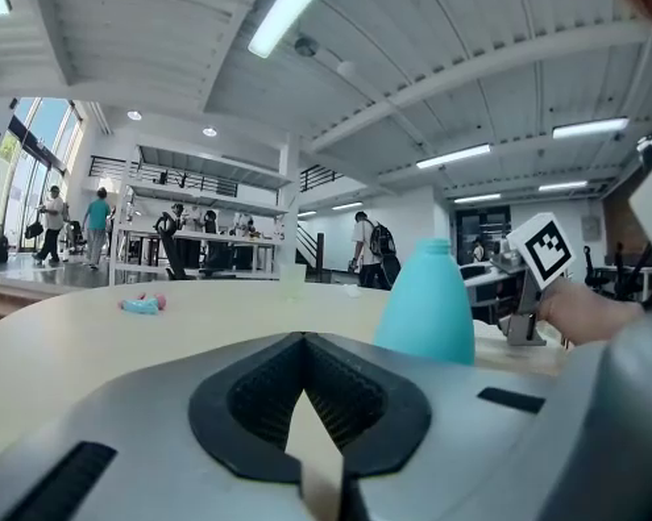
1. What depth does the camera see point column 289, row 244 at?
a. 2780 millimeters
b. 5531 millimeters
a. 2780 millimeters
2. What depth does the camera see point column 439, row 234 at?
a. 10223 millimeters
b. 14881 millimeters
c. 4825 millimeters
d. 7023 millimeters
c. 4825 millimeters
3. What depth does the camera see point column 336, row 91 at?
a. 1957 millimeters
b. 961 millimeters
a. 1957 millimeters
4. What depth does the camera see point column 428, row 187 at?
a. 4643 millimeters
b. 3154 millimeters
a. 4643 millimeters
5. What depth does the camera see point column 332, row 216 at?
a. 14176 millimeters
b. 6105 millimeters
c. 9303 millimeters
b. 6105 millimeters
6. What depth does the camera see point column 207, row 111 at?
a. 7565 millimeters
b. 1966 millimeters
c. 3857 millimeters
b. 1966 millimeters
